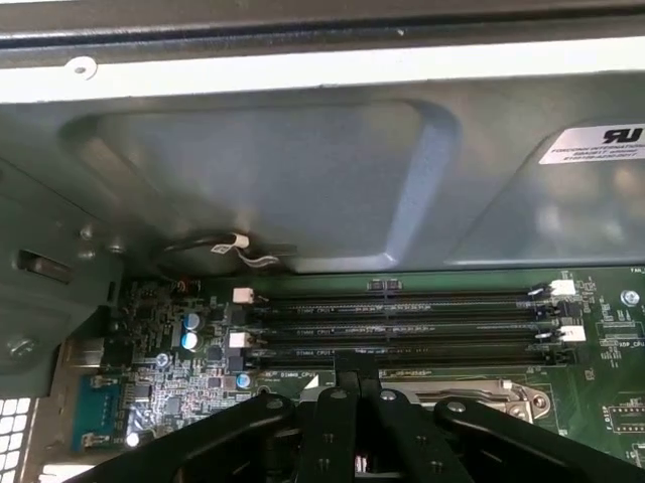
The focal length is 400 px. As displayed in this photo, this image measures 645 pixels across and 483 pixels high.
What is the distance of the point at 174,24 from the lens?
0.201ft

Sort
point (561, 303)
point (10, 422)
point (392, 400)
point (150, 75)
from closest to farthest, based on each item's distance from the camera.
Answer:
point (150, 75), point (392, 400), point (10, 422), point (561, 303)

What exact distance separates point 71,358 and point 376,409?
5.44 inches

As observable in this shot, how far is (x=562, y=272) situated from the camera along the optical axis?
7.75 inches

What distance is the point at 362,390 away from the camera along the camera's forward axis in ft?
0.406

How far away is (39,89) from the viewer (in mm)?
61

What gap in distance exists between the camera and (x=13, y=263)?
0.376ft

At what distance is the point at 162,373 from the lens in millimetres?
191

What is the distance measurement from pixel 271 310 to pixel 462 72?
15.6cm

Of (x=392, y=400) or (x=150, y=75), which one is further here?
(x=392, y=400)

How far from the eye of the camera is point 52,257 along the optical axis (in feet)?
0.423

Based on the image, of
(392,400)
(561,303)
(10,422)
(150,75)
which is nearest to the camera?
(150,75)

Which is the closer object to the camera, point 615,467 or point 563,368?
point 615,467

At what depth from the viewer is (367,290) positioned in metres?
0.198

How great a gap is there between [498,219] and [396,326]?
74 mm

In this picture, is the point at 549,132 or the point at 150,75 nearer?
the point at 150,75

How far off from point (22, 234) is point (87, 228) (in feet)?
0.078

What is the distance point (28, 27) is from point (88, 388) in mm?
168

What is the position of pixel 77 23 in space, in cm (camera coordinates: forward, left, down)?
(6.2, 3.9, -3.5)

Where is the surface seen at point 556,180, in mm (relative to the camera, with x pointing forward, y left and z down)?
(114, -67, -19)

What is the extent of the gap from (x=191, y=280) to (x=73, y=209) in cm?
8.4

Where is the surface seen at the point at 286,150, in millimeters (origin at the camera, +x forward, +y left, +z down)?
(102, 9, -25)

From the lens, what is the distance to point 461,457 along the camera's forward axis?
102 millimetres
